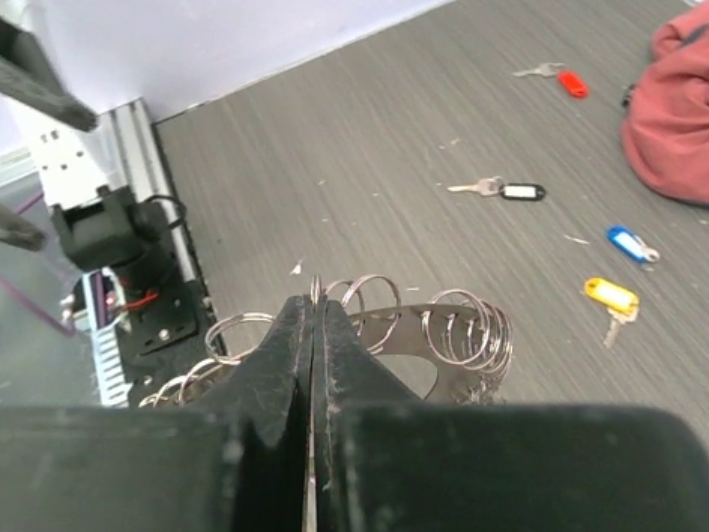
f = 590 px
What distance separates the spot at pixel (x=296, y=382) from the camera?
a: 22 mm b: 91 mm c: 11 mm d: 45 mm
b
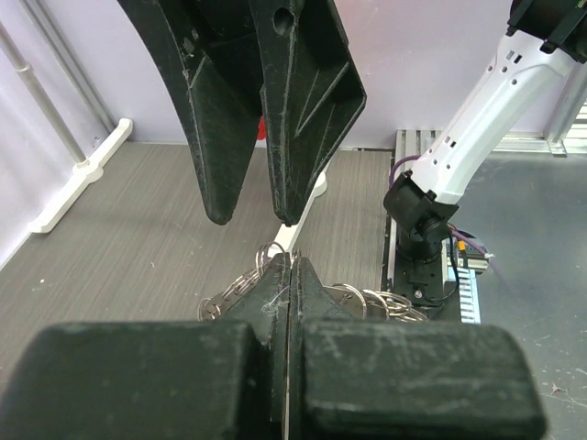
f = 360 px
What distance separates the spot at pixel (x=149, y=100) from the camera?
a: 852 mm b: 463 mm
a
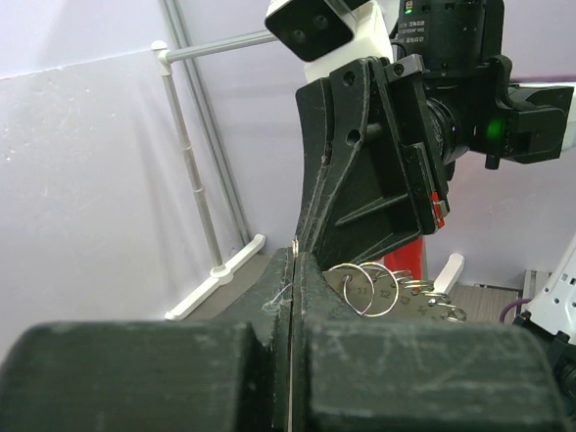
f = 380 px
What distance separates the spot at pixel (x=481, y=188) from the camera?
a: 734 mm b: 363 mm c: 1486 mm d: 3008 mm
a
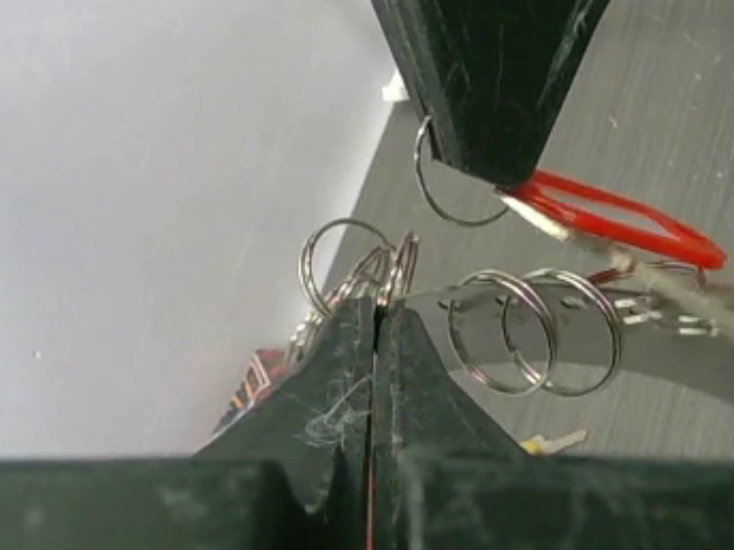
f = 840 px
What distance separates the spot at pixel (x=11, y=444) from the camera?
a: 281 mm b: 173 mm c: 456 mm d: 739 mm
d
